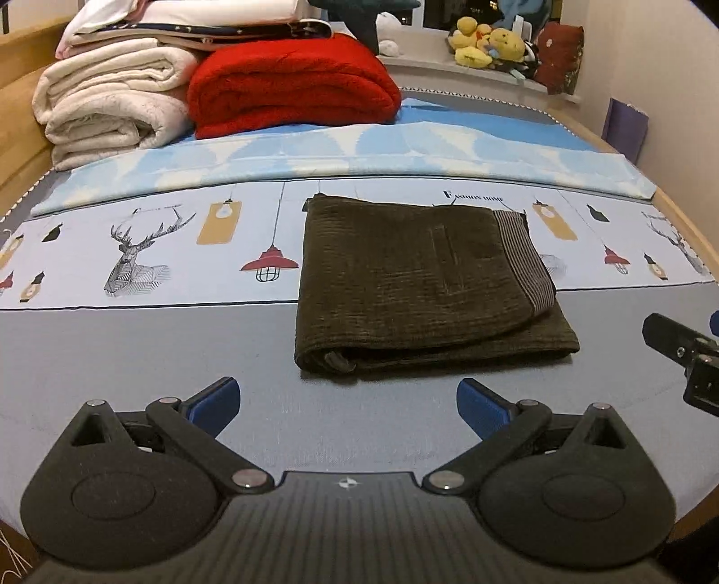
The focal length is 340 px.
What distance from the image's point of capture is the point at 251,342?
0.362 m

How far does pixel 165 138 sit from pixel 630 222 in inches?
48.17

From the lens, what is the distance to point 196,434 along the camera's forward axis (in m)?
0.074

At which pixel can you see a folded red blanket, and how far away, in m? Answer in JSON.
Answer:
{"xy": [292, 81], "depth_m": 0.696}

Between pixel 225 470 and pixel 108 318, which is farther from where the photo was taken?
pixel 108 318

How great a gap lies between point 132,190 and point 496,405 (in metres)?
0.786

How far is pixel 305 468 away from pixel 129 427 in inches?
8.84

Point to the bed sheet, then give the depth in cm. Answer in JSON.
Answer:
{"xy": [135, 351], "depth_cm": 34.2}

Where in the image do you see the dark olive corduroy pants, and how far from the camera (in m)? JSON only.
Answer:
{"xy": [418, 279], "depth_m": 0.361}

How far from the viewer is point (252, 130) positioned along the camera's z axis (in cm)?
79.2

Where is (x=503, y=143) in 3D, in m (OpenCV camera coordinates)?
(0.434, -0.443, 0.803)

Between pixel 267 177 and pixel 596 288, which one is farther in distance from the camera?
pixel 267 177

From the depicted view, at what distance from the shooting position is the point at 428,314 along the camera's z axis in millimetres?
320

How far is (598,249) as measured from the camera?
504 mm

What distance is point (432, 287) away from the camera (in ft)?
1.150

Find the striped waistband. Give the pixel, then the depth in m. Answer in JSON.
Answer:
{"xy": [526, 261], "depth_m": 0.350}

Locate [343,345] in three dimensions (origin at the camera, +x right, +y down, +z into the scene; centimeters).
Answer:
(-0.6, 4.1, 29.6)

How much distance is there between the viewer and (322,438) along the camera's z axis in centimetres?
28.9

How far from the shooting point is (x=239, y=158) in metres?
0.691

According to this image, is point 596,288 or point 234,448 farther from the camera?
point 596,288

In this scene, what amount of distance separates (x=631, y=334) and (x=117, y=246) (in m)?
0.854
